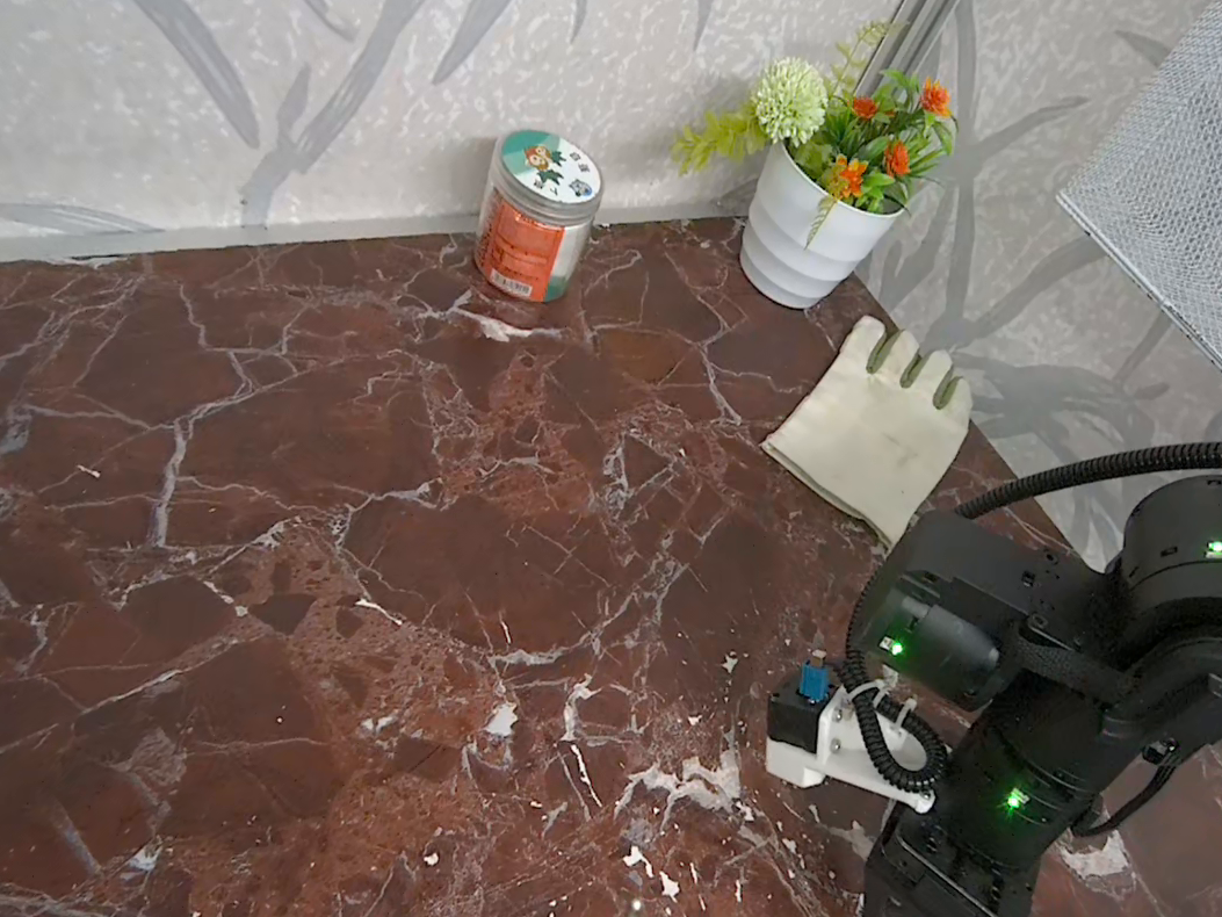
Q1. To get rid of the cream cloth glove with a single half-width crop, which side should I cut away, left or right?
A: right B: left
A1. A

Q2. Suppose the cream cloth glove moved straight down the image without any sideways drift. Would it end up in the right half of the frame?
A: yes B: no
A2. A

